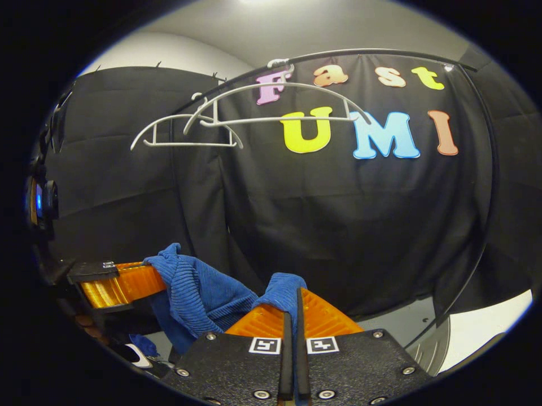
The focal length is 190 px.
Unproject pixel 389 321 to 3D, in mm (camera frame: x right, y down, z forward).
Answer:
(755, 905, 751)

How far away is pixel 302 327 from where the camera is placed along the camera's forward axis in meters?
0.08

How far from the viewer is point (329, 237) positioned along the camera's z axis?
83.1 centimetres

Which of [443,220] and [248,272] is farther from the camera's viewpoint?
[248,272]

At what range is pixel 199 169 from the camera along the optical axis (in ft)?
3.23

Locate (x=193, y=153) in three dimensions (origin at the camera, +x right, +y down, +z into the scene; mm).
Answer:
(-465, -334, 975)

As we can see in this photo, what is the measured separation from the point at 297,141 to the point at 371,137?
0.39m

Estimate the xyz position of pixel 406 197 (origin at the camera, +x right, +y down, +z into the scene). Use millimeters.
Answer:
(624, -36, 667)

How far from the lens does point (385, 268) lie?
770 millimetres

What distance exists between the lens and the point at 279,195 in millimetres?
946

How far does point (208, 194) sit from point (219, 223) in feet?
0.67

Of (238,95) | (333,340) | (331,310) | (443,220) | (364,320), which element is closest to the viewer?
(333,340)

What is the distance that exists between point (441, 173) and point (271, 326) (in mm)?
978

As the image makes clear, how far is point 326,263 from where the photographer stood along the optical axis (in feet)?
2.80

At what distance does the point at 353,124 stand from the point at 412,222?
25.04 inches

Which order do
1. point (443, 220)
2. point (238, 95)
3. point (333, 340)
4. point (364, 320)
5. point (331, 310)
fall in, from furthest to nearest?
point (238, 95) → point (364, 320) → point (443, 220) → point (331, 310) → point (333, 340)

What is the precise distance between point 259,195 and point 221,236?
354mm

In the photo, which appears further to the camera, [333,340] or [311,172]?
[311,172]

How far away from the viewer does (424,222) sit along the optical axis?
0.65 m

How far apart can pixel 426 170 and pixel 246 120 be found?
0.83 metres

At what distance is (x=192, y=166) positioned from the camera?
0.96 metres

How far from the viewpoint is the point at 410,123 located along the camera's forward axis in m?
0.62

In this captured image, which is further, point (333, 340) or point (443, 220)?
point (443, 220)
